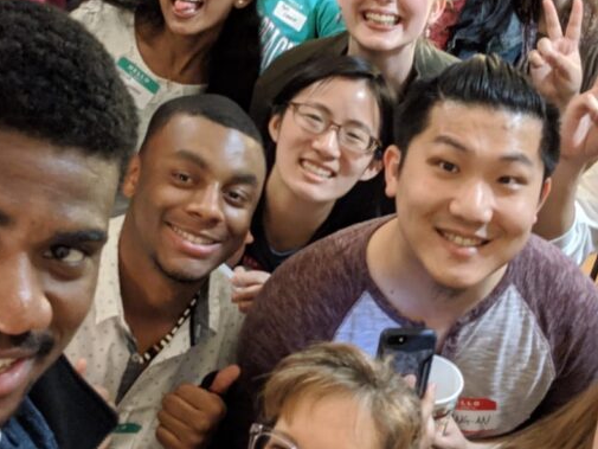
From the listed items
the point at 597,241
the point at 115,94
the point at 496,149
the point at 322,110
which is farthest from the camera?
the point at 597,241

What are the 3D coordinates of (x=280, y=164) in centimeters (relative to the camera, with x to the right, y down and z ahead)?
(-4, -13, 192)

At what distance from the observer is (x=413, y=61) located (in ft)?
7.51

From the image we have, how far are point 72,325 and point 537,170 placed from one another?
956mm

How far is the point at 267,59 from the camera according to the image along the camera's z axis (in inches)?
95.1

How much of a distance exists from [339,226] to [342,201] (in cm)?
6

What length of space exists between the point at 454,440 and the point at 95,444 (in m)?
0.65

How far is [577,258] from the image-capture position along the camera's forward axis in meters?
2.06

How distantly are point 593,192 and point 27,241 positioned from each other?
5.79 ft

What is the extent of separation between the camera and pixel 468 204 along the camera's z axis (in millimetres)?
1452

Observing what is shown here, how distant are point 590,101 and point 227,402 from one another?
1002 mm

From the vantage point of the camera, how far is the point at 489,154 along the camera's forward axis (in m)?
1.47

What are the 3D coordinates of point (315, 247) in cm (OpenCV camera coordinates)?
(3, 4, 159)

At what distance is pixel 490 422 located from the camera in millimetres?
1671

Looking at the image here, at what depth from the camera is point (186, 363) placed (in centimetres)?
161

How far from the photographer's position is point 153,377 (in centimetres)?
155

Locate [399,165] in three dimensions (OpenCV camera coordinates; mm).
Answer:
(181, -108, 1620)

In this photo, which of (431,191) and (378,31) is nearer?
(431,191)

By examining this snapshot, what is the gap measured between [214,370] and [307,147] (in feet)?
1.69

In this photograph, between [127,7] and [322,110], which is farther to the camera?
[127,7]

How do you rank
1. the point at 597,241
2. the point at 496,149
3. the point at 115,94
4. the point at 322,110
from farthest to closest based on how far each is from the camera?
the point at 597,241, the point at 322,110, the point at 496,149, the point at 115,94

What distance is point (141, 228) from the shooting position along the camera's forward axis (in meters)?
1.56
